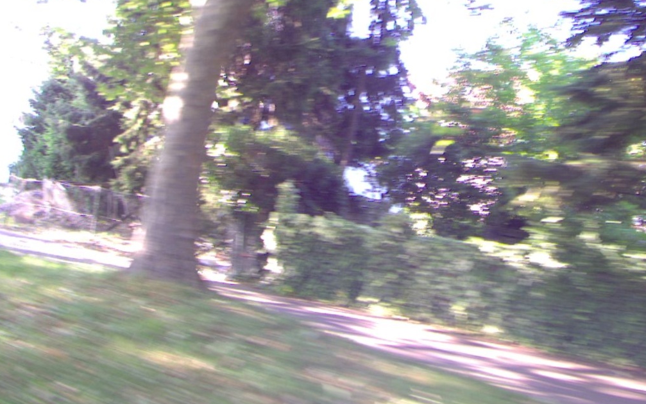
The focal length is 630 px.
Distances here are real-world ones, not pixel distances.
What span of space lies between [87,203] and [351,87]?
1196 centimetres

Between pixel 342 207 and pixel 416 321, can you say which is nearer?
pixel 416 321

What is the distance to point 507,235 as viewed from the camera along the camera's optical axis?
19.6 metres

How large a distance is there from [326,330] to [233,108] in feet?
29.2

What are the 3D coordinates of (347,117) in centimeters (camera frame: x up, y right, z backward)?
(262, 84, -2080)

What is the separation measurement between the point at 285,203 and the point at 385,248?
8.38ft

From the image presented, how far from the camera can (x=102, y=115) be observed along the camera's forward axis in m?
26.7

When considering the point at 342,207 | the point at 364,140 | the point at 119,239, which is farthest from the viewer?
the point at 364,140

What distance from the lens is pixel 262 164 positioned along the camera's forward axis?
1339 cm

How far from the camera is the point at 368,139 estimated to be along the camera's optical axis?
2077cm

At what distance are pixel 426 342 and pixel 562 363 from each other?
6.77 ft

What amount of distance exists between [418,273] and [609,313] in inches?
138

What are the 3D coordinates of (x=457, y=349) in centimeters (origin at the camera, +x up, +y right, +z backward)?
(-215, 205, -935)

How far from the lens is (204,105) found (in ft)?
26.4

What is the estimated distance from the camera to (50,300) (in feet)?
22.0

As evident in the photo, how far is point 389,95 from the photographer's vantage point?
19856mm

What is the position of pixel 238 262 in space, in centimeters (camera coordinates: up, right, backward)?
(-129, -182, -1421)

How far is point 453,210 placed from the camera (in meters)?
18.4

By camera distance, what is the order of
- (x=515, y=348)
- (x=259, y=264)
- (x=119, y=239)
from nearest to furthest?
1. (x=515, y=348)
2. (x=259, y=264)
3. (x=119, y=239)

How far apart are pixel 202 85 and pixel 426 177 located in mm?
11944

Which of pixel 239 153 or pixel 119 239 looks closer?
pixel 239 153

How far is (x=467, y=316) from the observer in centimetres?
1112

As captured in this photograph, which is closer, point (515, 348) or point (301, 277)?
point (515, 348)
